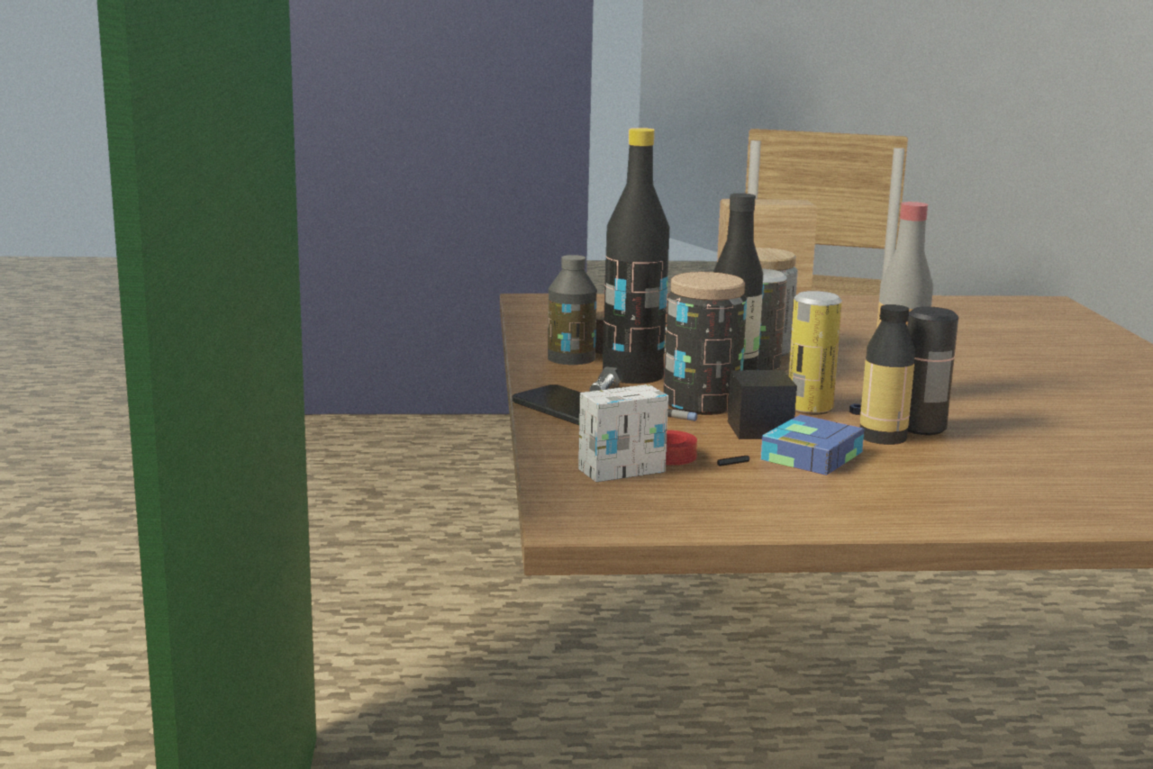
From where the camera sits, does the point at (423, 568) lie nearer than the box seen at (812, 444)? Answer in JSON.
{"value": false}
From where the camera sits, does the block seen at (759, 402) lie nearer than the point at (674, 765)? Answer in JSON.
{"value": true}
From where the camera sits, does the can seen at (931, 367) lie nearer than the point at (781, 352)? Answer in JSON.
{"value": true}
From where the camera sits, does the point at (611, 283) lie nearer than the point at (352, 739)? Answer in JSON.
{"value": true}
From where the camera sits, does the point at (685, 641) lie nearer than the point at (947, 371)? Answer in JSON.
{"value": false}
